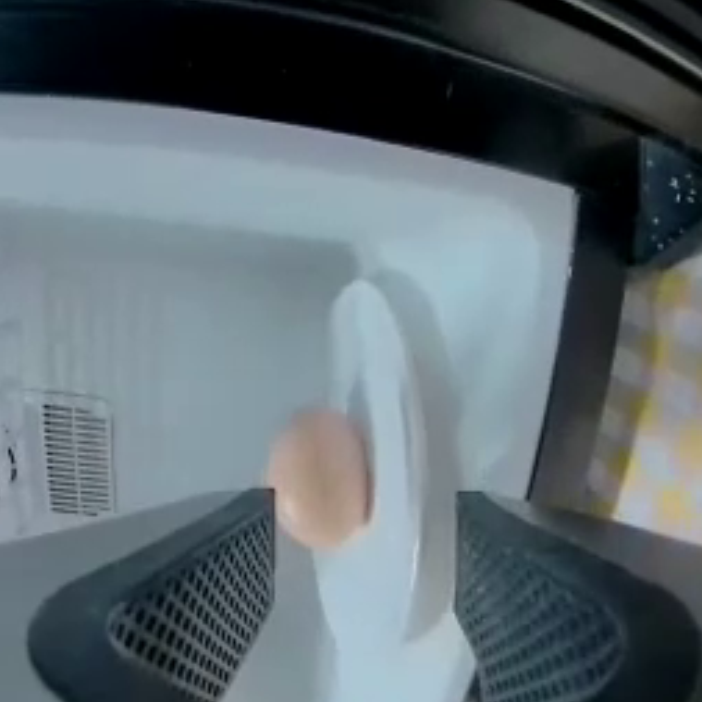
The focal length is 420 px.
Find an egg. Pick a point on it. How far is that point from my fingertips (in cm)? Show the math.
Where the fingertips would meet: pixel (329, 488), depth ≈ 10.7 cm
Egg: pixel (320, 478), depth ≈ 15.1 cm
Ahead = object depth − fingertip depth = 15.1 − 10.7 = 4.4 cm
Right of the fingertips ≈ -0.6 cm
Down from the fingertips ≈ 1.8 cm
Distance = √(ahead² + right² + down²) = √(4.4² + (-0.6)² + 1.8²) = 4.8 cm
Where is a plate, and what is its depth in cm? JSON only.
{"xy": [378, 412], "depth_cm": 15.0}
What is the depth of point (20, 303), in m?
0.225
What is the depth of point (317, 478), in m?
0.151
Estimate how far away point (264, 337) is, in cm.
28.6
